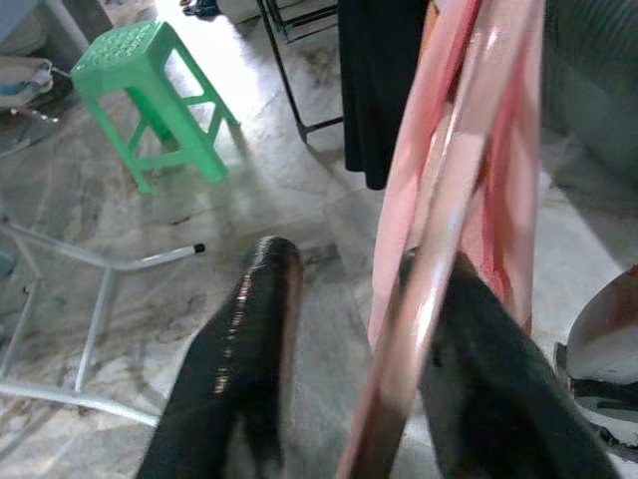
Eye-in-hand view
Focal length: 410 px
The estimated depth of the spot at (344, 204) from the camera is 112 cm.
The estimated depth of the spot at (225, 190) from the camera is 128 cm.
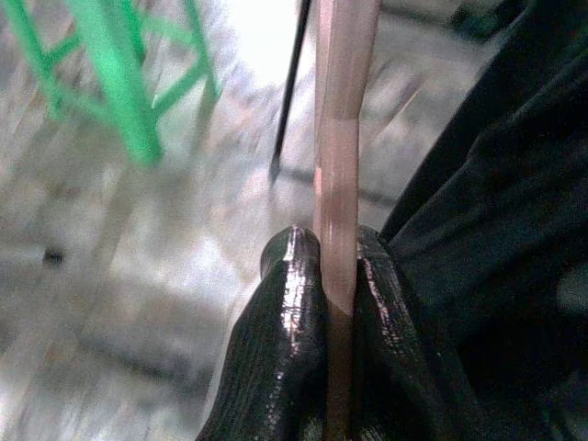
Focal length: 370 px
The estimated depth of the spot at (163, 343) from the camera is 69 cm.
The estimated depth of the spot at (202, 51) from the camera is 89 cm.
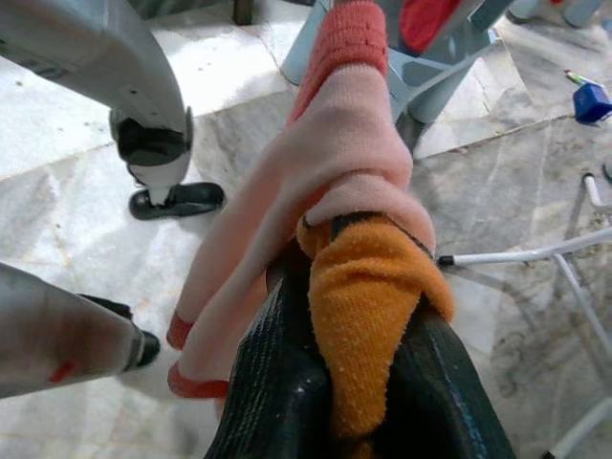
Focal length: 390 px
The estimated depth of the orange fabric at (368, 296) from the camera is 6 cm.
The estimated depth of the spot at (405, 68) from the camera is 70 cm.
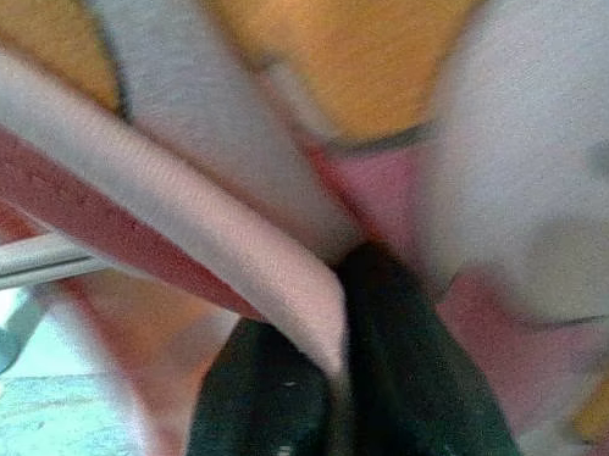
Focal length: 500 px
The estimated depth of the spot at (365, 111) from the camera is 7 cm.
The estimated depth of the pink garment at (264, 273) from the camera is 6 cm.
